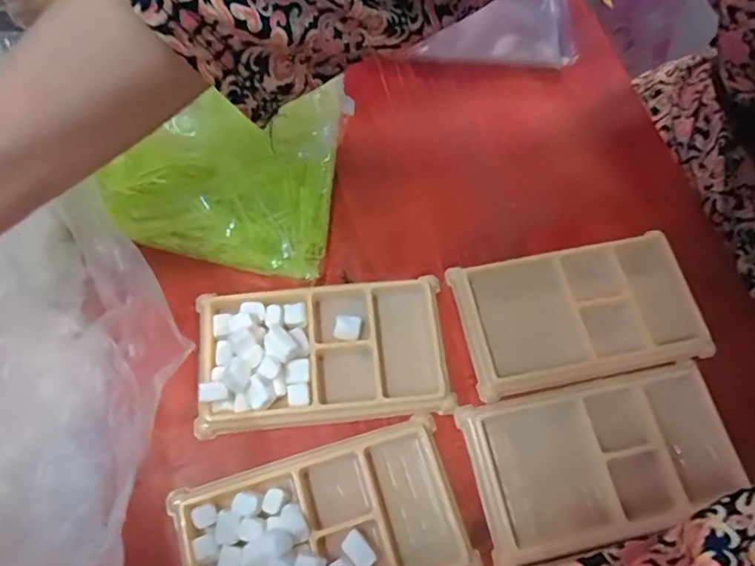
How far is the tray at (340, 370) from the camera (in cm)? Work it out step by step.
Opposite edges: (199, 367), (443, 346)
Real size ≈ 13.2 cm
Size in the image = √((443 - 199)² + (367 - 346)²) = 245 px
Focal length ≈ 550 px
Depth = focal length · real size / size in the image = 550 · 13.2 / 245 = 29.6 cm
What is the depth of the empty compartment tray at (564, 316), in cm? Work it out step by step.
Opposite edges: (465, 336), (688, 290)
Real size ≈ 13.0 cm
Size in the image = √((688 - 465)² + (336 - 290)²) = 228 px
Depth = focal length · real size / size in the image = 550 · 13.0 / 228 = 31.4 cm
